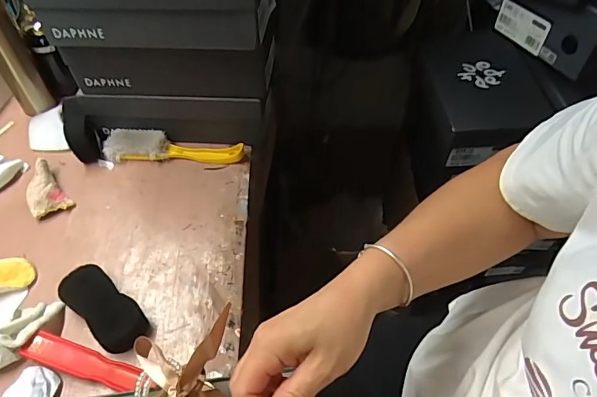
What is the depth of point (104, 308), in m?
0.549
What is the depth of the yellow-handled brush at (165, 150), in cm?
72.3
